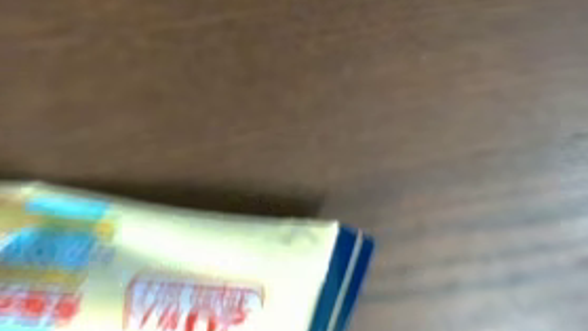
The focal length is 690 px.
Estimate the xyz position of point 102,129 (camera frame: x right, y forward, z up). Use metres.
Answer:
(-0.056, 0.199, 0.010)

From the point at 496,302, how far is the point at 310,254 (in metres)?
0.078

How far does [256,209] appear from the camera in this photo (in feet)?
0.699

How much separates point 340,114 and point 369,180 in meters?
0.024

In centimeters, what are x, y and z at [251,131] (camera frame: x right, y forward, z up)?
(-1.3, 20.7, 1.0)

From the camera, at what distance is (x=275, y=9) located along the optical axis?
0.649 ft

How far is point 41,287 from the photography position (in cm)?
18.4

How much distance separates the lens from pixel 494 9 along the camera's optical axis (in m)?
0.209

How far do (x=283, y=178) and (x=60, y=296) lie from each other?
0.073 meters

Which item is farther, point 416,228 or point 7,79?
point 416,228

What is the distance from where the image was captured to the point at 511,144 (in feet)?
0.728

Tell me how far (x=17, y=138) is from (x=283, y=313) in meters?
0.092

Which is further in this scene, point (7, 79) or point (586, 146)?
point (586, 146)

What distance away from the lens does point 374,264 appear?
0.740 ft

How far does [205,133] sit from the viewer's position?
0.671 feet

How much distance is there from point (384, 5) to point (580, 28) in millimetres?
65

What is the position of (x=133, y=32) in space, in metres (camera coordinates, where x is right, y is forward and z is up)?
(-0.045, 0.193, 0.037)

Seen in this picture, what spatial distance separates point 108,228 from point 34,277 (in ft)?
0.076

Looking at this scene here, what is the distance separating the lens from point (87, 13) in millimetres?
190

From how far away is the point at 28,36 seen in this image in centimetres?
18.9
